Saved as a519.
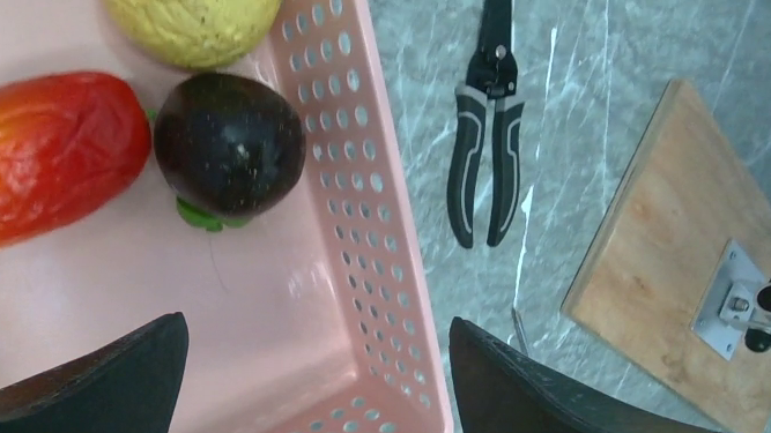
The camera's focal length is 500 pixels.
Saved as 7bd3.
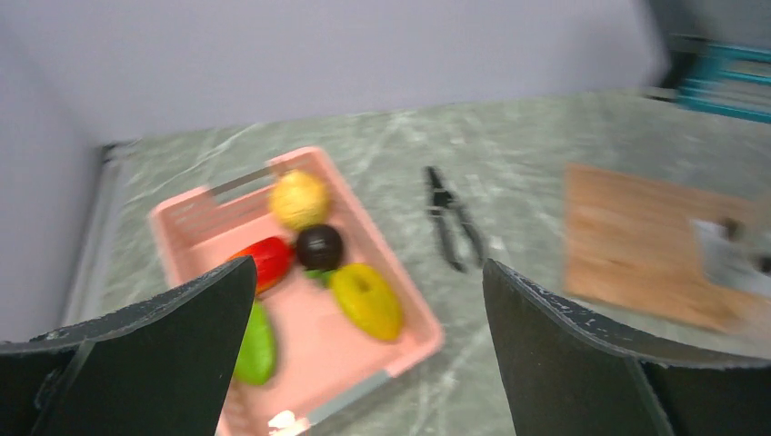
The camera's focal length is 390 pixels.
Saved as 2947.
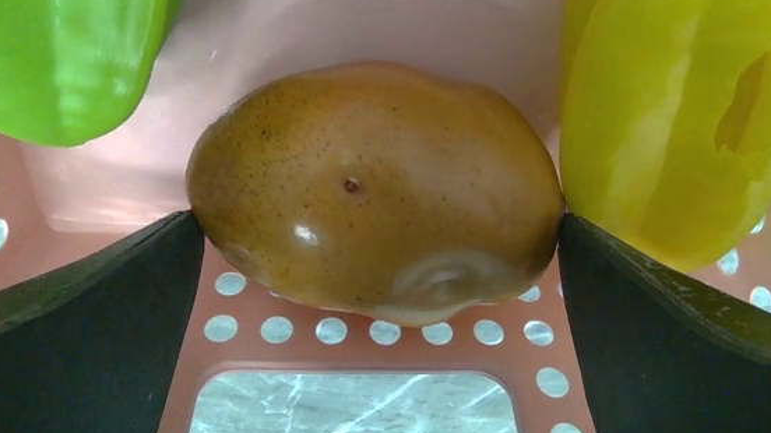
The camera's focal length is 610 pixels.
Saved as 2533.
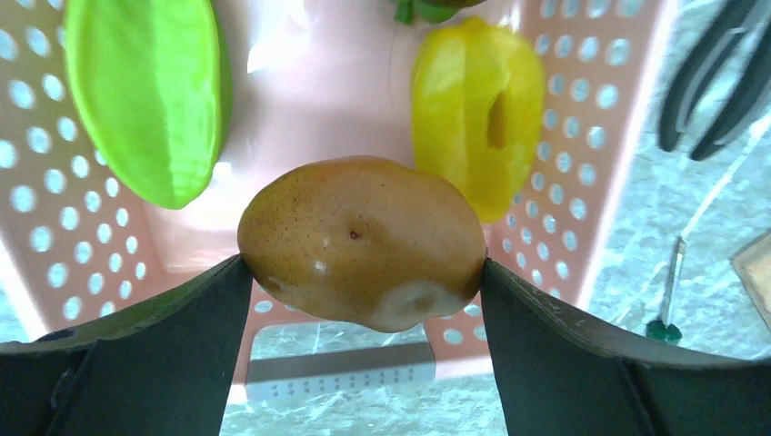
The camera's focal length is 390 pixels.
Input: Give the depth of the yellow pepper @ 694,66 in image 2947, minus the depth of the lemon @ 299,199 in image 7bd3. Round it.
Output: -35 cm.
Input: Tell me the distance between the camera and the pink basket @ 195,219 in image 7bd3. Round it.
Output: 48 cm.
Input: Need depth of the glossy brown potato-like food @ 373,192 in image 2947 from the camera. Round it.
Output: 12 cm.
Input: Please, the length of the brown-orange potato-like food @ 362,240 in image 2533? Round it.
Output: 8 cm.
